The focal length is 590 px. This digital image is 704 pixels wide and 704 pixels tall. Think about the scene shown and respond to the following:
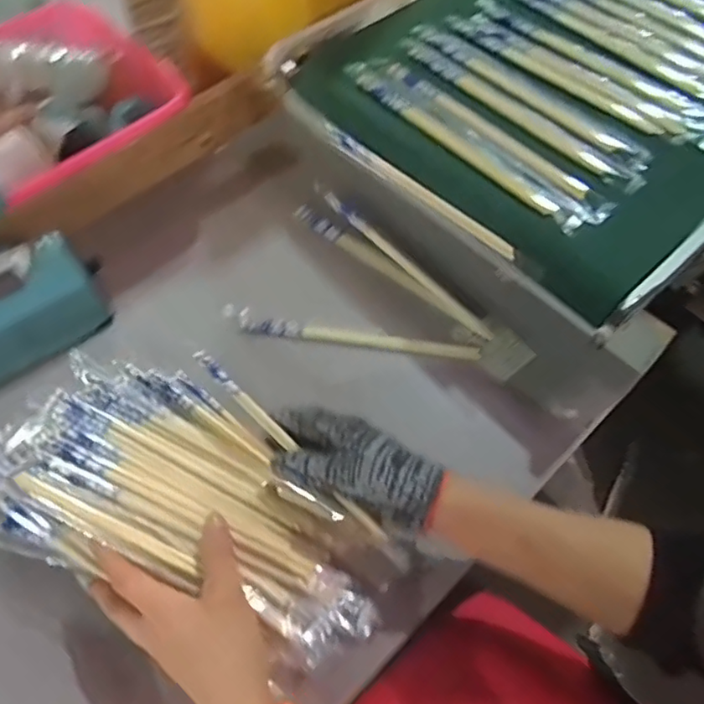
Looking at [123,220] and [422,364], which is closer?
[422,364]

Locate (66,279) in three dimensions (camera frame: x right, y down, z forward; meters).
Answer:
(-0.248, -0.063, 0.512)

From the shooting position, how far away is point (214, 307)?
579mm

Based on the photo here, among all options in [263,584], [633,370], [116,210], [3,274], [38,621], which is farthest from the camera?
[116,210]

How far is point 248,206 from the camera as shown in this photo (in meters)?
0.62

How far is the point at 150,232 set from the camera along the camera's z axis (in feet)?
2.08

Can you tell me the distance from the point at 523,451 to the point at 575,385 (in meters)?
0.09

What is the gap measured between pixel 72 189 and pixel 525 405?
49.3cm

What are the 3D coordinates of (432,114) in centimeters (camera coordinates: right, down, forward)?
(7.2, -21.1, 52.5)

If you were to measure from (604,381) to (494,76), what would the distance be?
30.6cm

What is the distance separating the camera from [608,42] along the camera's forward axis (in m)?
0.60

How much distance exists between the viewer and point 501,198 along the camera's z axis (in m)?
0.49

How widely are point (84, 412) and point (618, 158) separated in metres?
0.49

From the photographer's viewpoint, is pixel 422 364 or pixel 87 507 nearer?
pixel 87 507

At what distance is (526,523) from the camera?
40.2cm

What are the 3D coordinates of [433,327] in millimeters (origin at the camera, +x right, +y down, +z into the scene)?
(78, -24, 566)

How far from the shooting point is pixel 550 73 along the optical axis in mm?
563

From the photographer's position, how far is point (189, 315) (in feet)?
1.88

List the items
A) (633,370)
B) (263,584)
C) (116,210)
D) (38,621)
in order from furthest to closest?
1. (116,210)
2. (633,370)
3. (38,621)
4. (263,584)

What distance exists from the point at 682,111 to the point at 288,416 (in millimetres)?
453

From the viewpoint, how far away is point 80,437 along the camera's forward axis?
17.51 inches

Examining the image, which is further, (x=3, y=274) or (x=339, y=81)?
(x=339, y=81)

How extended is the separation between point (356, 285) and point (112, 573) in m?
0.34
